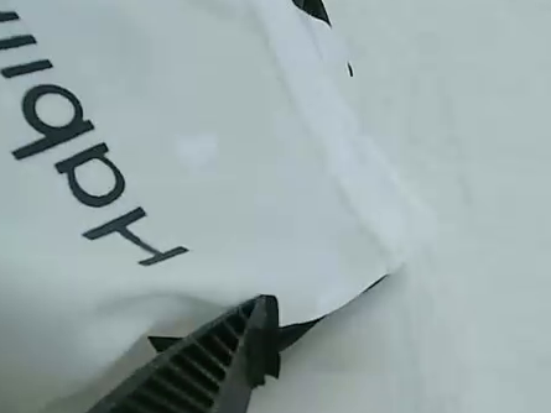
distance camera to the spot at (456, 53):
22.1 cm
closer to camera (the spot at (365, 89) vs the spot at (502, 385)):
the spot at (502, 385)
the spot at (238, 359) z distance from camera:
10.9 cm
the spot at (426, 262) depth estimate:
18.3 cm
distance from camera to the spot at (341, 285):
17.1 cm
